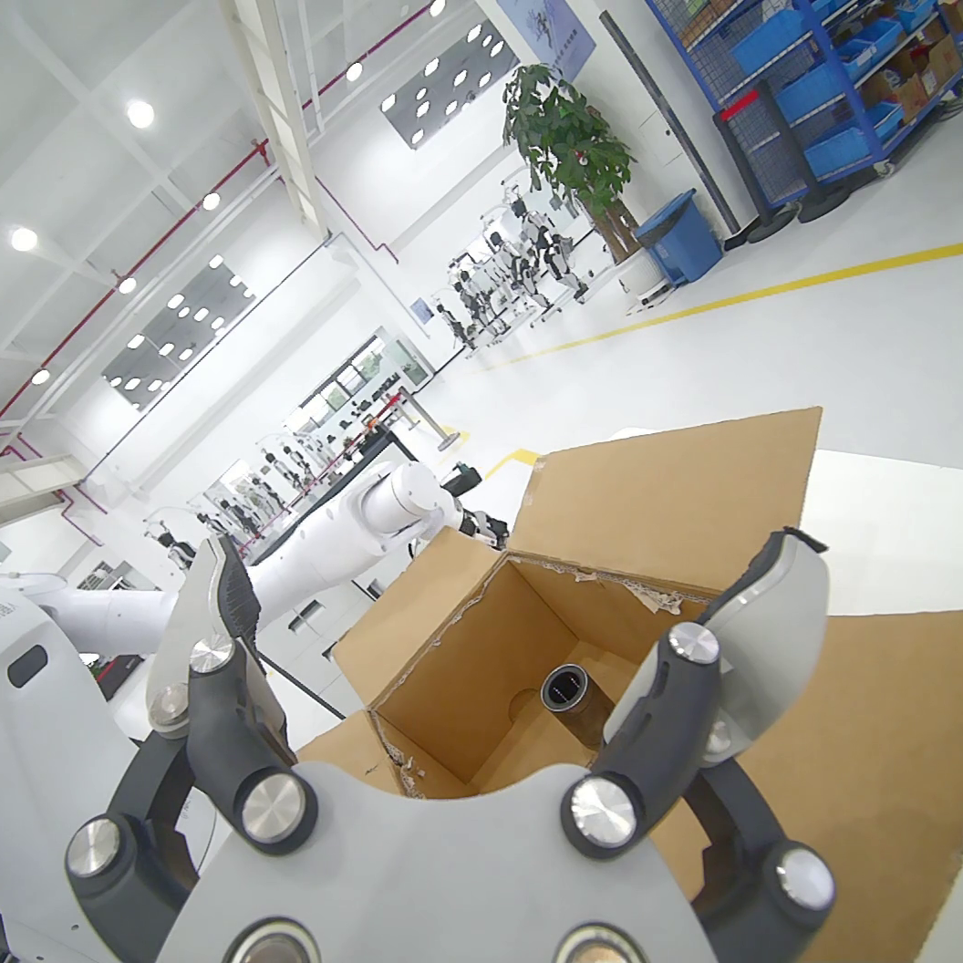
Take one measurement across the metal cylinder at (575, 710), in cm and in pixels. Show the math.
Physical span ≈ 4.9 cm
Edge pixels: (562, 724), (599, 687)
Span in the image = √((599 − 562)² + (724 − 687)²) = 52 px
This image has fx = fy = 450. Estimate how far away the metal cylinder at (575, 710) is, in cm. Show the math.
Distance from the camera = focal length × physical span / span in the image = 450 × 4.9 / 52 = 42.4 cm
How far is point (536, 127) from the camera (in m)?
2.549
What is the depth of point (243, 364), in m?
5.899
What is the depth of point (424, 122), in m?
5.662
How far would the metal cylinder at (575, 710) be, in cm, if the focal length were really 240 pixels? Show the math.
Distance from the camera = focal length × physical span / span in the image = 240 × 4.9 / 52 = 22.6 cm
